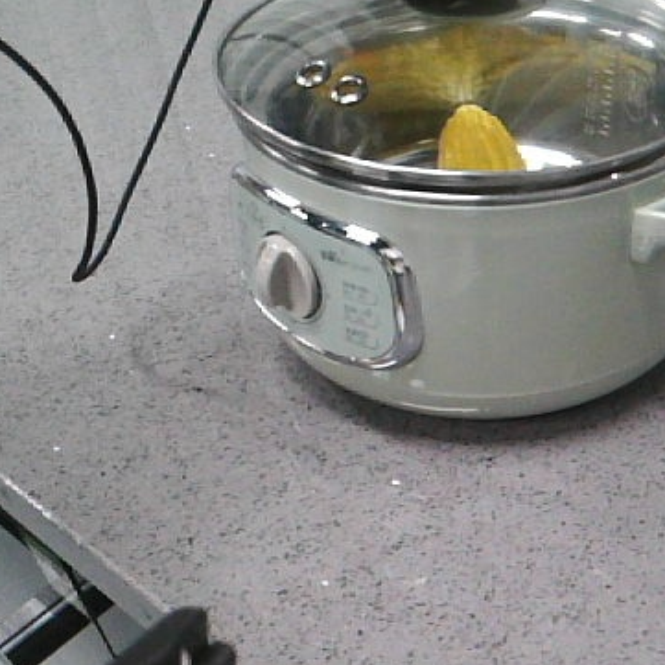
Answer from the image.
How far are the round knob at (284, 273) and the corn at (476, 142) from each other, in metres? roughly 0.142 m
What's the grasp width for the round knob at (284, 273), in metres? roughly 0.028 m
Which is closer: the round knob at (284, 273), the corn at (476, 142)? the round knob
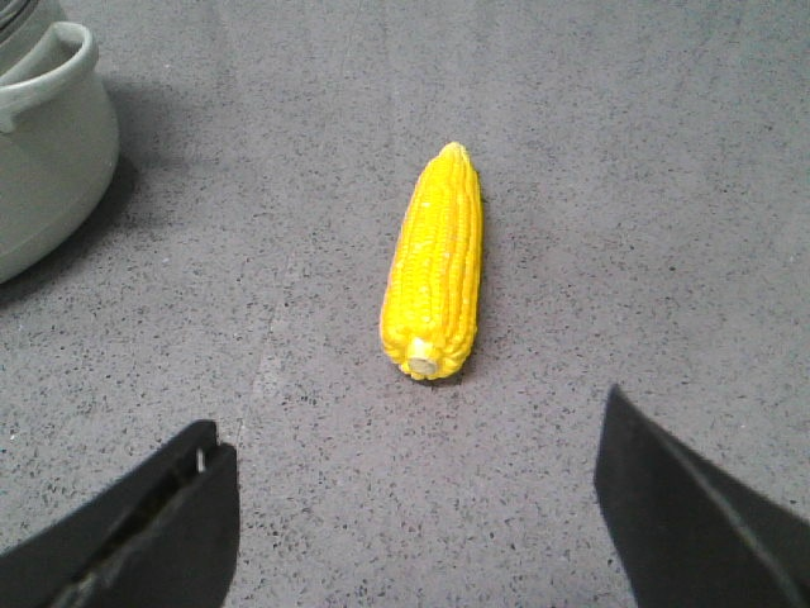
How far are the pot handle at (63, 56) and the corn at (428, 328) from each other, in metres? roughly 0.256 m
What's the grasp width for the corn at (428, 328), in metres? roughly 0.048 m
Which is closer: the pot handle at (63, 56), the corn at (428, 328)? the corn
